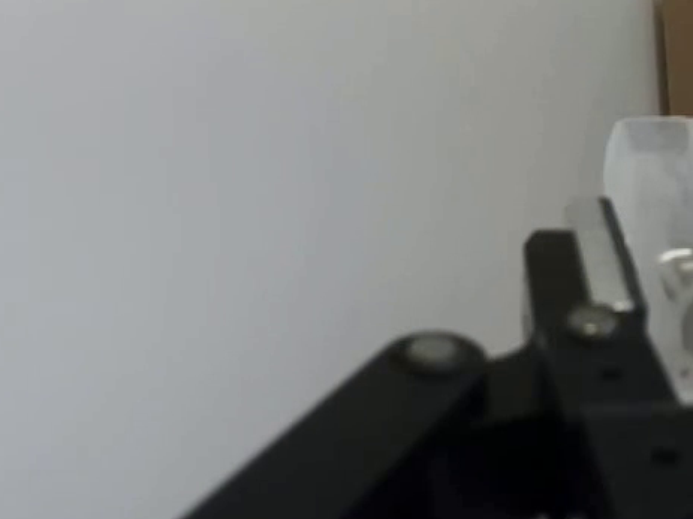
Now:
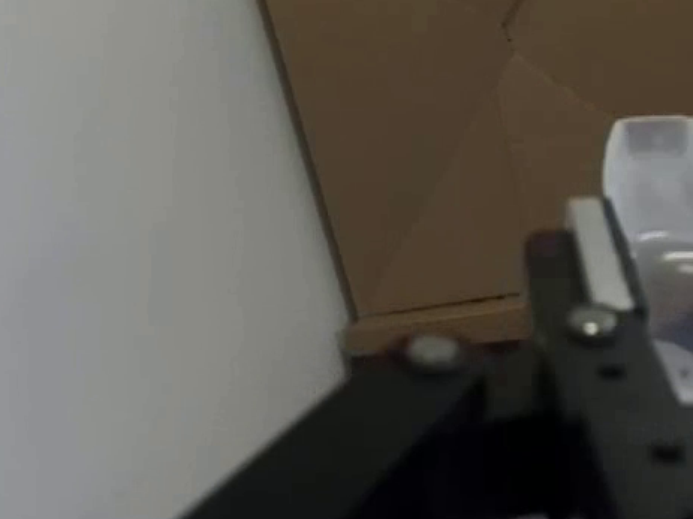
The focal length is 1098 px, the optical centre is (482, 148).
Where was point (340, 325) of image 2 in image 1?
hidden
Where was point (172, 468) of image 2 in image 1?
hidden
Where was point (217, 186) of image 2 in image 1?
hidden
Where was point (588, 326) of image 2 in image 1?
on the gripper
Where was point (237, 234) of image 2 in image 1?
hidden
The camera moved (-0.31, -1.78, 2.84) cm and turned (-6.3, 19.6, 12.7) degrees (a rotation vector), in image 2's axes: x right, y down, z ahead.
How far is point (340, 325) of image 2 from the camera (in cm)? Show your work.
Same point in image 1: hidden, so can't triangulate
Depth by eye: about 132.7 cm
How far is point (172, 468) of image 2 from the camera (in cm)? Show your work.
Same point in image 1: hidden, so can't triangulate
Depth by eye: about 98.2 cm
